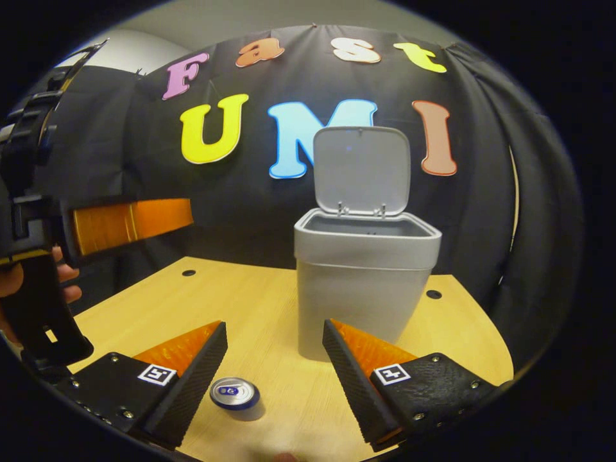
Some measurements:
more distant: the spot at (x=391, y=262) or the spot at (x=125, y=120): the spot at (x=125, y=120)
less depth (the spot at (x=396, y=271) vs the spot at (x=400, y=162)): the spot at (x=396, y=271)
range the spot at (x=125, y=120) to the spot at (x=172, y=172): 18.6 in
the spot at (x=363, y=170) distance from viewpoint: 15.2 in
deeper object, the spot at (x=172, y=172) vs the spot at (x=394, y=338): the spot at (x=172, y=172)
